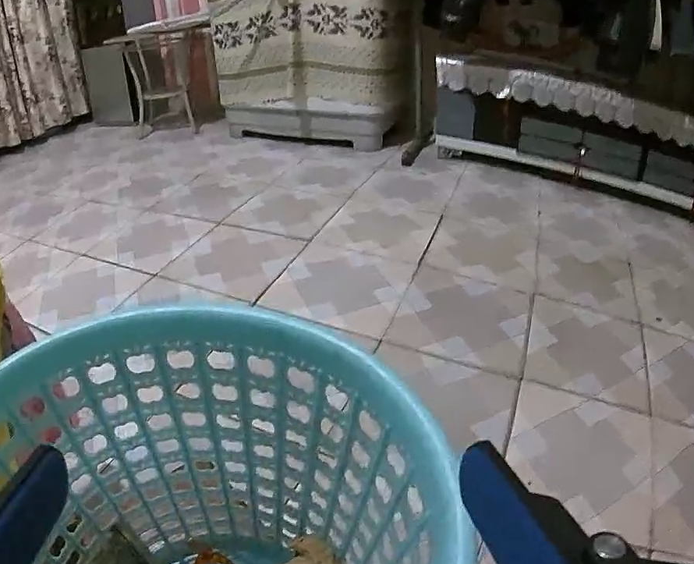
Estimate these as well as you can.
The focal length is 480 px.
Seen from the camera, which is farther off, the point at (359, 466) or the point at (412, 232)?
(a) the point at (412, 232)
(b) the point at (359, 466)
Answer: (a) the point at (412, 232)
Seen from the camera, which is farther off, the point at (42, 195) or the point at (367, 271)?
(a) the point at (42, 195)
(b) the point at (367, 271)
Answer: (a) the point at (42, 195)
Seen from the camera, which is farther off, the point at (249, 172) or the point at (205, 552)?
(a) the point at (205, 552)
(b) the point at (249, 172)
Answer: (b) the point at (249, 172)
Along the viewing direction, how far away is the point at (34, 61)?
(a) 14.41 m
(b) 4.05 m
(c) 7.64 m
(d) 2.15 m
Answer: (d) 2.15 m
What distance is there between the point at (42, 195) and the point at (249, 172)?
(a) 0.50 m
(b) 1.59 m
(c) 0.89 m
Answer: (c) 0.89 m
